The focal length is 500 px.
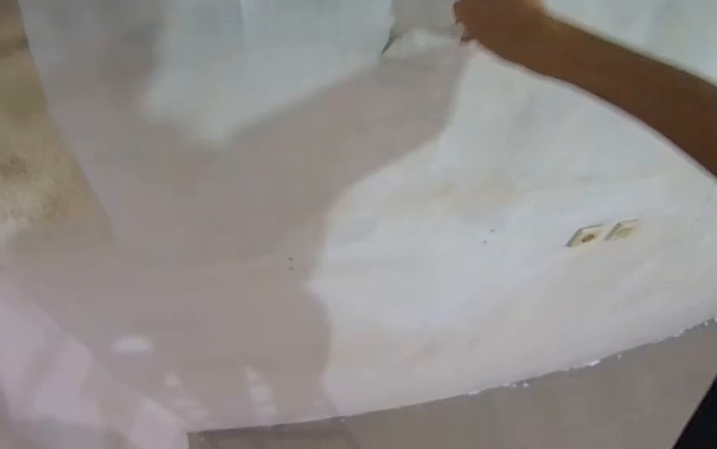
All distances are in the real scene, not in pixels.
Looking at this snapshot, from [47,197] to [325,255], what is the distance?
50.1 cm

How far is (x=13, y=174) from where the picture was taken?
22.22 inches

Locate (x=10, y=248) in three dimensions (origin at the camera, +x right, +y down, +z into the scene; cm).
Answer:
(-56.6, 4.2, 66.7)

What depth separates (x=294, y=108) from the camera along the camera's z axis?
0.597m

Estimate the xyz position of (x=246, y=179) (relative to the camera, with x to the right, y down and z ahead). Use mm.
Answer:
(-158, -64, 692)

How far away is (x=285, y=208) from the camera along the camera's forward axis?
769 millimetres

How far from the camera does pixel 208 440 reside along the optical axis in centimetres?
200.6

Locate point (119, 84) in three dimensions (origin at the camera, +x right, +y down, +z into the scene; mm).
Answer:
(-271, -163, 507)

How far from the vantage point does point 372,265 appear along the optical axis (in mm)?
998

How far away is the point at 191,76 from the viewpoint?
1.705ft

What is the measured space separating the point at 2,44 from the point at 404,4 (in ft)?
1.459

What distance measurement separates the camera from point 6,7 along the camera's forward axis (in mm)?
375

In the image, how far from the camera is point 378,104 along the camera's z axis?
61.7cm

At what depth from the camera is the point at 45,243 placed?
27.04 inches

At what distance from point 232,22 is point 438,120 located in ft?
1.001

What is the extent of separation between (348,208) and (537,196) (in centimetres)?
36.9
